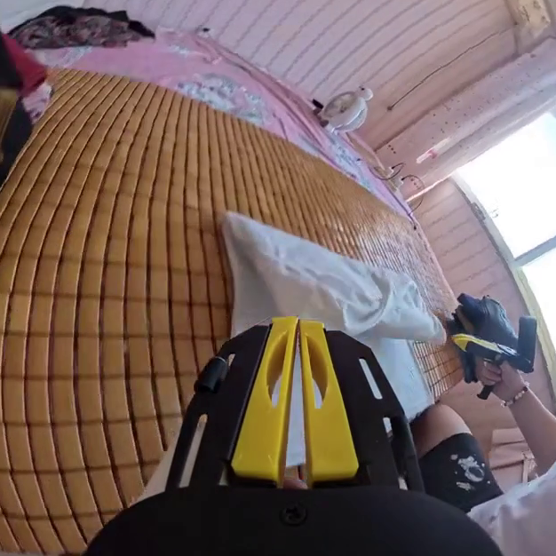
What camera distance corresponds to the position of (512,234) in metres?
1.385

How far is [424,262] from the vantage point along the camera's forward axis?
1.029 metres

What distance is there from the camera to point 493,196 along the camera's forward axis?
1509 millimetres

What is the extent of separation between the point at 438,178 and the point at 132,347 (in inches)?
85.86

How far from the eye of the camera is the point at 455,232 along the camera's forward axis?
1615 mm

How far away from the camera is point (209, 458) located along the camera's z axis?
0.182 feet

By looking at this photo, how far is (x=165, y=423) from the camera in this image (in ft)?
0.625

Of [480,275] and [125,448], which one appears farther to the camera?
[480,275]

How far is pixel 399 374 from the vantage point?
0.444 meters

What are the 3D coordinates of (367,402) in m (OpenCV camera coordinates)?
(0.028, 0.040, 0.070)

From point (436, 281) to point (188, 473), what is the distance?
1.218 meters

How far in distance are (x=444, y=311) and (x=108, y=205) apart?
110.9 cm

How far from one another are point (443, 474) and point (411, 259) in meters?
0.777

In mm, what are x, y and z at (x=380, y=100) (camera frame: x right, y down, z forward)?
(785, -1499, 1698)

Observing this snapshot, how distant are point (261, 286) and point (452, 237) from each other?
1899mm

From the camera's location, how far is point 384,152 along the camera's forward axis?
2065 mm

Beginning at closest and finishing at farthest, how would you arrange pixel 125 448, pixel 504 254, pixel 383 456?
pixel 383 456
pixel 125 448
pixel 504 254

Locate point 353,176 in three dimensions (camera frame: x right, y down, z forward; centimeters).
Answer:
(30.7, -43.6, 98.9)

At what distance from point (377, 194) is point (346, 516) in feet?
4.023

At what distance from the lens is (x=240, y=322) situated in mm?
296

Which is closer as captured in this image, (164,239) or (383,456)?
(383,456)

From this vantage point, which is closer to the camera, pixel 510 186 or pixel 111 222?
pixel 111 222

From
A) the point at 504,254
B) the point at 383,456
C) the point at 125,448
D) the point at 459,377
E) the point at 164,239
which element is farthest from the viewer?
the point at 504,254
